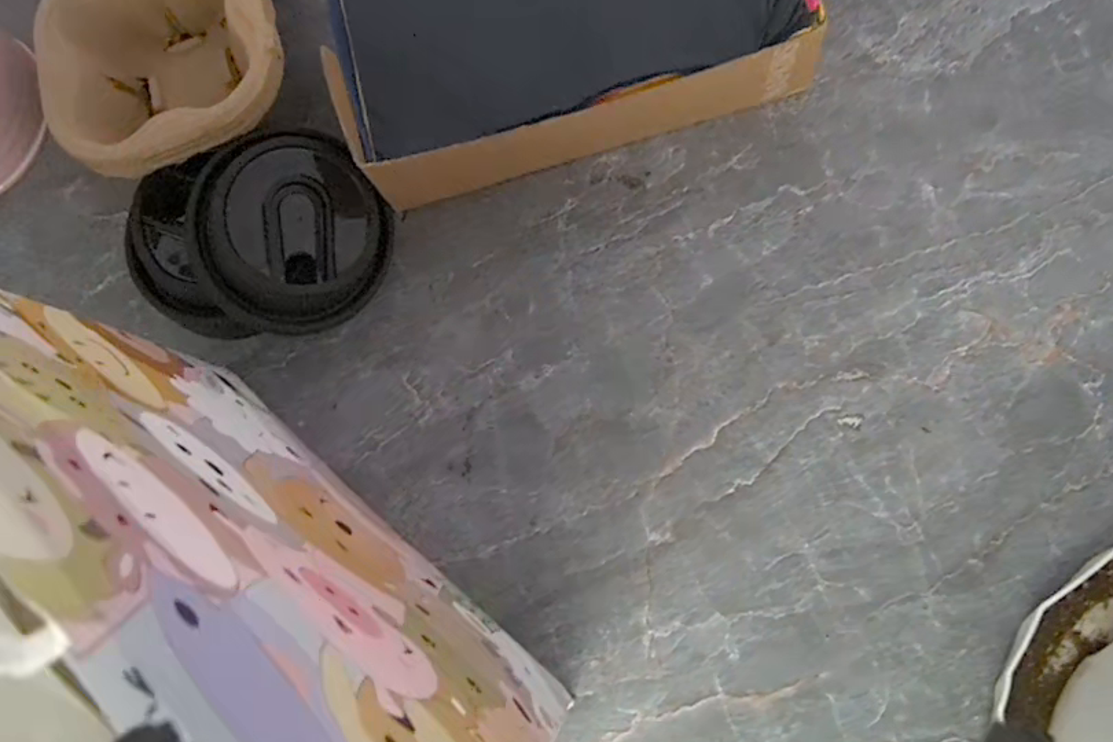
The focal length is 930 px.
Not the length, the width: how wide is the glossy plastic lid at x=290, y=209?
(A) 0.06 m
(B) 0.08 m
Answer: (B) 0.08 m
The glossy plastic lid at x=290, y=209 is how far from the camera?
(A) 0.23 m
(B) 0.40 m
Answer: (B) 0.40 m
